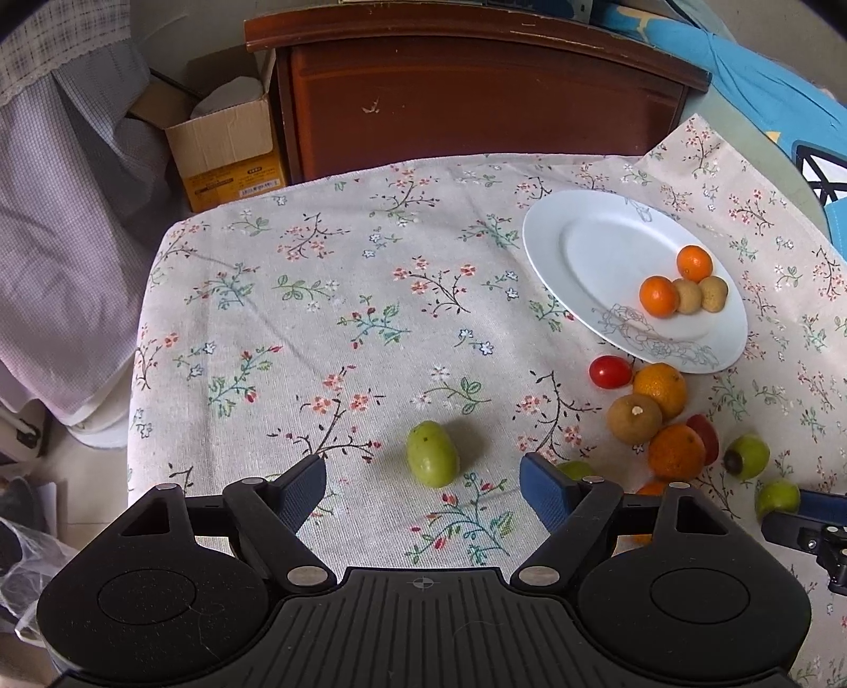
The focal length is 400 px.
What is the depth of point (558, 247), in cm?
27.6
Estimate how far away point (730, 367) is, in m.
0.226
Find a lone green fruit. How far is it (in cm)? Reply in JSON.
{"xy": [432, 453], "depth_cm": 16.9}
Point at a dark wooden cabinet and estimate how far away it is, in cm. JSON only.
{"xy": [476, 100], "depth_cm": 29.7}
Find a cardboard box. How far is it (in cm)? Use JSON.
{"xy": [228, 154], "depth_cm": 36.7}
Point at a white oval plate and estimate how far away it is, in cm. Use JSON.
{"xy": [592, 248], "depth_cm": 28.6}
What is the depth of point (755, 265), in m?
0.310
